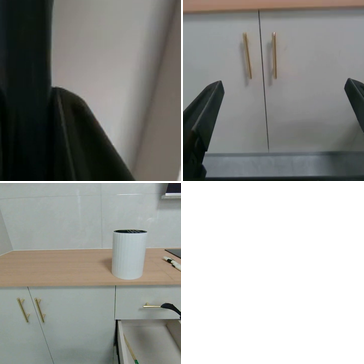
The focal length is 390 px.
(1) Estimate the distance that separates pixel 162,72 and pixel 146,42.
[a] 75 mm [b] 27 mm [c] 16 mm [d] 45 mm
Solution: d
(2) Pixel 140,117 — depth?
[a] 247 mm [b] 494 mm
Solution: b
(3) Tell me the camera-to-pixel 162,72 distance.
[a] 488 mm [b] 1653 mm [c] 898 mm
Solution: a
